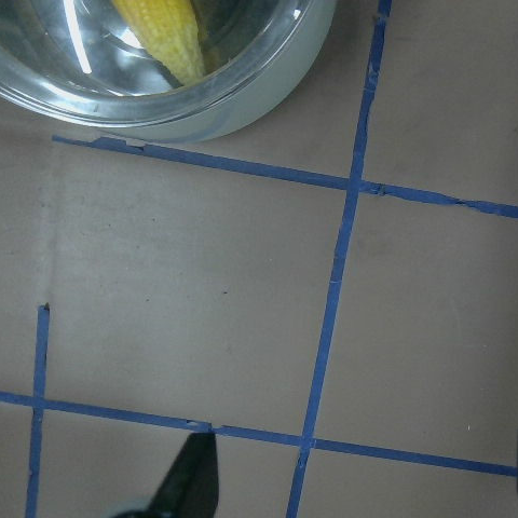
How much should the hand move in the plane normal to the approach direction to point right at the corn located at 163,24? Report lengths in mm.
left 112 mm, then up 184 mm
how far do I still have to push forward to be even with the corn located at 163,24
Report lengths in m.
about 0.17 m
